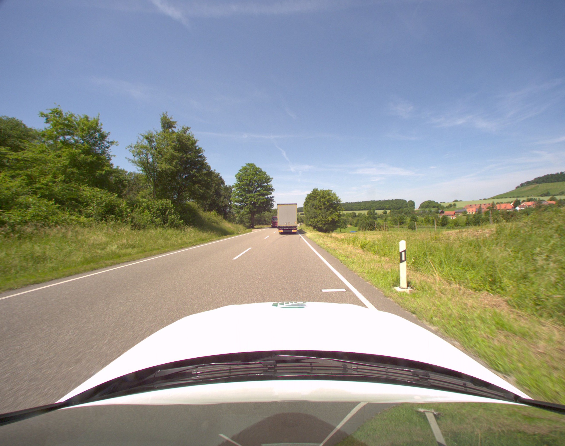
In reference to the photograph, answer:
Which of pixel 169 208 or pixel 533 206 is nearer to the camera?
pixel 533 206

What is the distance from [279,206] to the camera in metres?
26.2

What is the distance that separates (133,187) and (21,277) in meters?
52.9

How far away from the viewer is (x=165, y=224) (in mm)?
21109

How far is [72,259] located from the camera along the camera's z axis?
8661 millimetres

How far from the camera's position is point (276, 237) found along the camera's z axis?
22.7 meters

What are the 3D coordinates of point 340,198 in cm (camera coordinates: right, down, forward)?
(1374, -585, 5395)

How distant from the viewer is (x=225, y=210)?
68852 mm

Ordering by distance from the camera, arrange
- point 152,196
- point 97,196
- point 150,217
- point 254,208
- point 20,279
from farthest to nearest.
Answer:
point 254,208 > point 152,196 > point 150,217 > point 97,196 > point 20,279

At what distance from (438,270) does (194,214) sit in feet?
112

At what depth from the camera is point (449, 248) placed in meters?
5.99

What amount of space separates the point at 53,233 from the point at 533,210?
2026 cm

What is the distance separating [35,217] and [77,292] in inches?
391

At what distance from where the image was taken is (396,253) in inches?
324

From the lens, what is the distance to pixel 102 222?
46.7 feet

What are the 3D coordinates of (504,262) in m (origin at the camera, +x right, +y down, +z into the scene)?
(4.99, 0.93, 4.84)

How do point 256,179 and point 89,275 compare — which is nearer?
point 89,275

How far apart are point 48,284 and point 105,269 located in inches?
71.2

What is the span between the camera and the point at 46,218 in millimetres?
11224

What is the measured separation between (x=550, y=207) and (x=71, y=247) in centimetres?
1921

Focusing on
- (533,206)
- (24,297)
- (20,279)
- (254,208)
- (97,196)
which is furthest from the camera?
(254,208)

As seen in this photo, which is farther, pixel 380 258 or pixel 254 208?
pixel 254 208

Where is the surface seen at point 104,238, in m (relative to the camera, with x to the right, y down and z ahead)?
(-9.38, 0.87, 10.91)
